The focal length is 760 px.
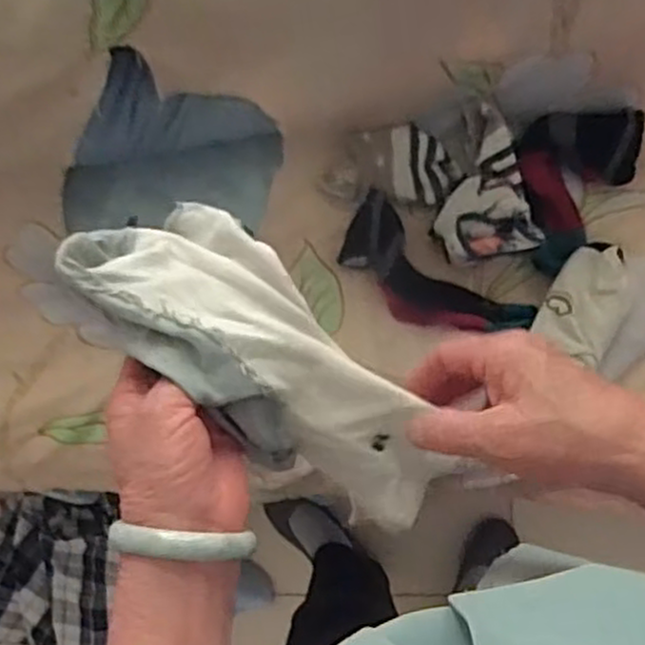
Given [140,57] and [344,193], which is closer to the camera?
[140,57]

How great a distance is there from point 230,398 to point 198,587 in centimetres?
9.5

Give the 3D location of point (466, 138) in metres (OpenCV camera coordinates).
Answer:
(0.134, -0.166, 0.753)

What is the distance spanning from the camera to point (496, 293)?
0.743 metres

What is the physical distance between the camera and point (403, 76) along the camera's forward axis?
67.9 cm

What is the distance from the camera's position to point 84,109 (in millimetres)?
652

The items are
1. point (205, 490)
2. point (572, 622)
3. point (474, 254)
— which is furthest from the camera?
point (474, 254)

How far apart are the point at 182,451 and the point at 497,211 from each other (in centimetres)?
41.4

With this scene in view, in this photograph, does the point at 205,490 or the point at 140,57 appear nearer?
the point at 205,490

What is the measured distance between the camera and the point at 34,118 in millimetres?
668

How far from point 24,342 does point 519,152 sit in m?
0.519

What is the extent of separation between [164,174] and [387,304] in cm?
26.5

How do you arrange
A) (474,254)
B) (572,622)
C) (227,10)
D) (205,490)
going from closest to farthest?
(572,622) < (205,490) < (227,10) < (474,254)

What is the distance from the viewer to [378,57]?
2.157 feet

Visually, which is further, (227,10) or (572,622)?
(227,10)

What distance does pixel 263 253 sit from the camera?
0.417 meters

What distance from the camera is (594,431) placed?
0.341 m

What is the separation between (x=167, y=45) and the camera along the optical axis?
0.622 m

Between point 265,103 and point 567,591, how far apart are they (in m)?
0.499

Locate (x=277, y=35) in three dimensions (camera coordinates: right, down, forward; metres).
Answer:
(-0.034, -0.210, 0.618)

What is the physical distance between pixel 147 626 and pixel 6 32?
45.4 centimetres

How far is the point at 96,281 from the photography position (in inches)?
15.09

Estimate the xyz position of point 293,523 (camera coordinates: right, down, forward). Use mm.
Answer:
(-47, 324, 1189)
